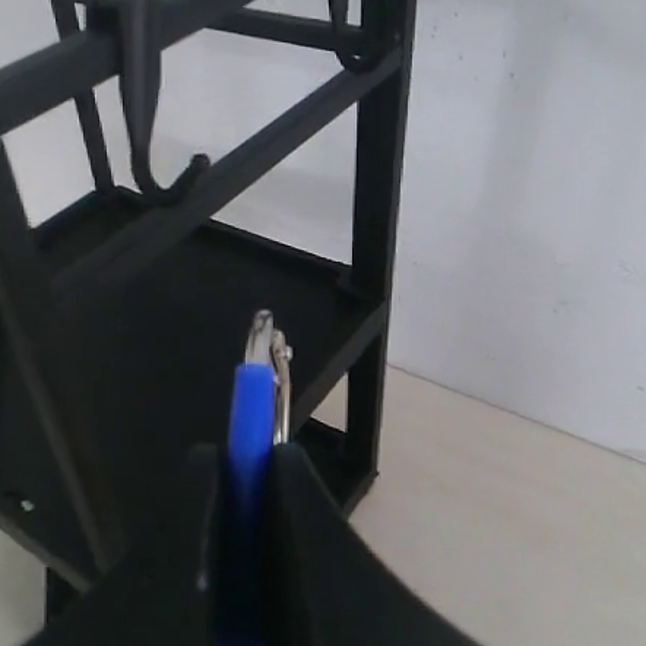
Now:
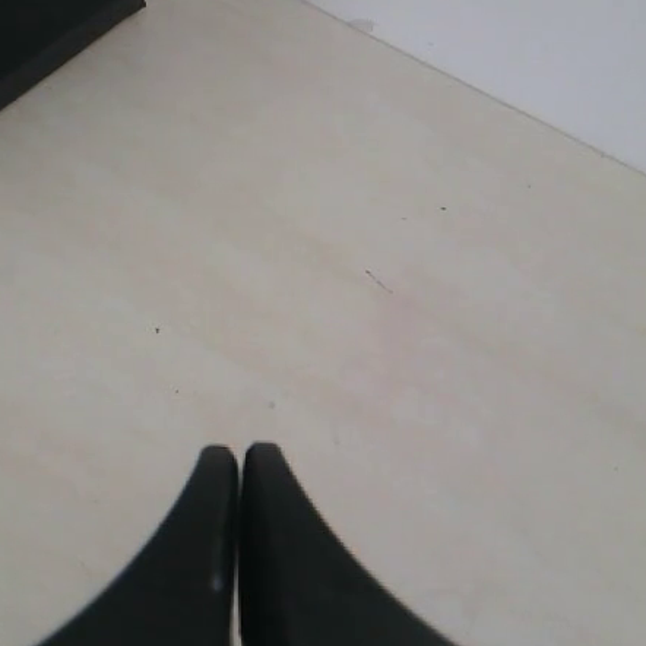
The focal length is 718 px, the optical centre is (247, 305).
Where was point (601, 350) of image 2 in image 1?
out of view
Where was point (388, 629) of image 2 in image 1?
on the gripper
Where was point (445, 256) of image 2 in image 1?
out of view
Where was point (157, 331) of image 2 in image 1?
out of view
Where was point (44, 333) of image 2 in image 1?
out of view
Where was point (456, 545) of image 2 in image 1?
out of view
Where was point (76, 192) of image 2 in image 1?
out of view
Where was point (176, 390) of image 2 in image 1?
out of view
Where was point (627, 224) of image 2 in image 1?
out of view
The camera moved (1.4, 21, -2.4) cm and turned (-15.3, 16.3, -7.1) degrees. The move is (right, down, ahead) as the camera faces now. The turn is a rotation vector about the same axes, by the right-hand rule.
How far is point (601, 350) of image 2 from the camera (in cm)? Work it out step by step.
Match in image 1: out of view, so can't triangulate
Estimated depth ≈ 47.6 cm
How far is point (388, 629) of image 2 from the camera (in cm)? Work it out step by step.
Match in image 1: it moves with the camera, so can't triangulate
Estimated depth ≈ 6.8 cm
